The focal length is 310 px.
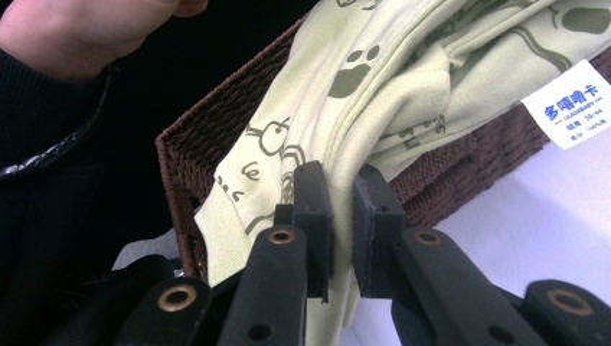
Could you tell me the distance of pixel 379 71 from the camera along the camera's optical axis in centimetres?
8.4

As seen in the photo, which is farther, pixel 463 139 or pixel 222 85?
pixel 222 85

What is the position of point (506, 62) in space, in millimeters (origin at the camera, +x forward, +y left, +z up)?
(86, -56, 30)

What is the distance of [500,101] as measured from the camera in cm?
8.7

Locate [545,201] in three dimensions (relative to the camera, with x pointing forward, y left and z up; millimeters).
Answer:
(255, -197, -24)

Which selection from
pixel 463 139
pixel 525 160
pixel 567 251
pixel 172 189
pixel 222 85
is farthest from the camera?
pixel 222 85

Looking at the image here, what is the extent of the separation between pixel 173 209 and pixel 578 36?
297mm

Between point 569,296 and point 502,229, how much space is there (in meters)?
0.242

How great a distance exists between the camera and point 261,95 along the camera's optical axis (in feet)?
1.353

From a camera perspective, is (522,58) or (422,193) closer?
(522,58)

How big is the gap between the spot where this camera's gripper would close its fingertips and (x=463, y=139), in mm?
141

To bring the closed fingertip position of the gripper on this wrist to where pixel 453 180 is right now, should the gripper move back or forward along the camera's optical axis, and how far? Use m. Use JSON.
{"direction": "forward", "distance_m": 0.136}

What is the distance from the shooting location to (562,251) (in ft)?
0.765

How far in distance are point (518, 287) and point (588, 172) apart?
112 mm

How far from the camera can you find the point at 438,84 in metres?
0.081

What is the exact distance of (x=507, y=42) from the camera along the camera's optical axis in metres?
0.086

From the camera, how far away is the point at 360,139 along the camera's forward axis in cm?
8.4

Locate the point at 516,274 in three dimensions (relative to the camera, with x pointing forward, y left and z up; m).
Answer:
(0.240, -0.163, -0.079)

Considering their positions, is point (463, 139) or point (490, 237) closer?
point (463, 139)

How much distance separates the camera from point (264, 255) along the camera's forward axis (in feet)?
0.207

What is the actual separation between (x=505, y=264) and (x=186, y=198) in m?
0.298

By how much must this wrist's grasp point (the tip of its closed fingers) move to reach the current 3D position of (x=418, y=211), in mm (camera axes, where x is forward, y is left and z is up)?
(143, -84, -25)

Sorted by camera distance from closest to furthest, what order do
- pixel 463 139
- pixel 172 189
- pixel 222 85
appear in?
pixel 463 139 < pixel 172 189 < pixel 222 85

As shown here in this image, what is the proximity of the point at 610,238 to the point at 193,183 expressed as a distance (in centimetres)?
38.2

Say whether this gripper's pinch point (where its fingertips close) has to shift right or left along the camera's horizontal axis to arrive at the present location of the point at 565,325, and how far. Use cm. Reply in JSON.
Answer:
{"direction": "right", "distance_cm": 3.1}

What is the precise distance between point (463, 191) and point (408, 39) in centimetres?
21.9

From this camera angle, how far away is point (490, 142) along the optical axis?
0.236 m
